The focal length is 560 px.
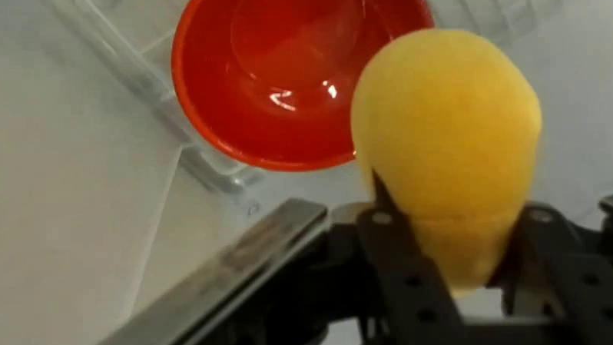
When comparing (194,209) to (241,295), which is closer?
(241,295)

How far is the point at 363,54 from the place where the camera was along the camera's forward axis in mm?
373

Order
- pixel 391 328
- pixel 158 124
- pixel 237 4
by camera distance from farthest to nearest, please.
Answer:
pixel 158 124
pixel 237 4
pixel 391 328

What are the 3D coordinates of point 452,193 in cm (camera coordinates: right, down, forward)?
(3.6, 0.5, 13.8)

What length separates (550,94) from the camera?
43.0 centimetres

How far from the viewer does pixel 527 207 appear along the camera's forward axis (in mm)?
134

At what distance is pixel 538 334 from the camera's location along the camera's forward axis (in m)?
0.09

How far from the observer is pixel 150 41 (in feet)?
1.24

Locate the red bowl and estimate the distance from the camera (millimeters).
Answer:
(298, 51), 375 millimeters

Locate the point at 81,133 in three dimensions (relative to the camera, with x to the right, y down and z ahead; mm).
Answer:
(-134, -24, 343)

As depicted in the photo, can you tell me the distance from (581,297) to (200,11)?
0.908 ft

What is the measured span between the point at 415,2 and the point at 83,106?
0.21 m

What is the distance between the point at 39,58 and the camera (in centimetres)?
33.0

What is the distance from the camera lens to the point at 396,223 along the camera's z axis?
129 millimetres

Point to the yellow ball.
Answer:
[447, 119]

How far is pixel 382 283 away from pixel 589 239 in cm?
5.1

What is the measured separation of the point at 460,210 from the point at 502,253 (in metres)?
0.02

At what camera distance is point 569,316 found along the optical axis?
0.295 ft

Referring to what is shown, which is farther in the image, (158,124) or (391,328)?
(158,124)
